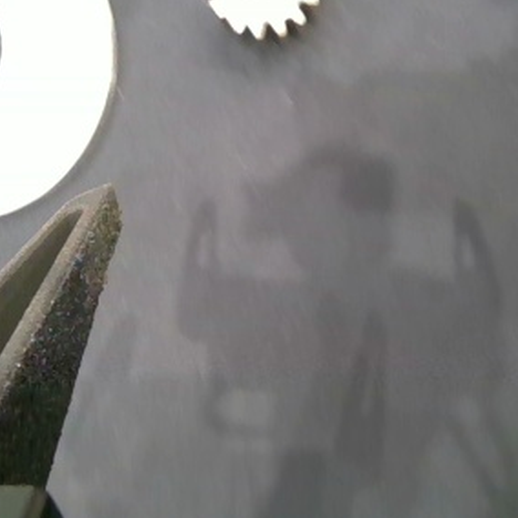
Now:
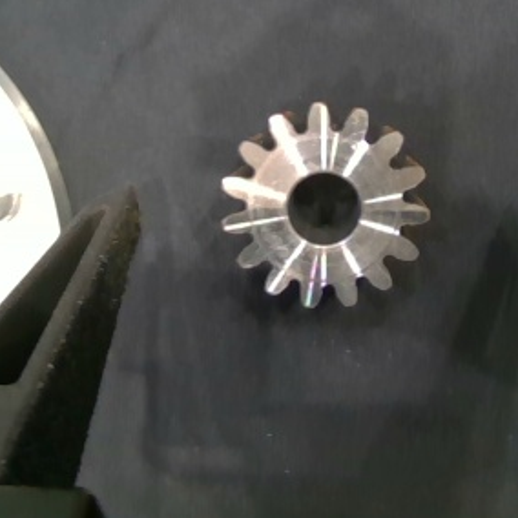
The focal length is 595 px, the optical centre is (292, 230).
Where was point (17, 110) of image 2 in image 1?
out of view
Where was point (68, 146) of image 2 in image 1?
out of view
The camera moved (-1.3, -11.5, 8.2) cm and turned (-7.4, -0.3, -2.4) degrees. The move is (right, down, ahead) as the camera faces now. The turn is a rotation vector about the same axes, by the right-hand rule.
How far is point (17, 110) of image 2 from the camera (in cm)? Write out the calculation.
Same point in image 1: out of view, so can't triangulate
Depth: about 14.0 cm
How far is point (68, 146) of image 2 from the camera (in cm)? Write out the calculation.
Same point in image 1: out of view, so can't triangulate
Depth: about 14.7 cm
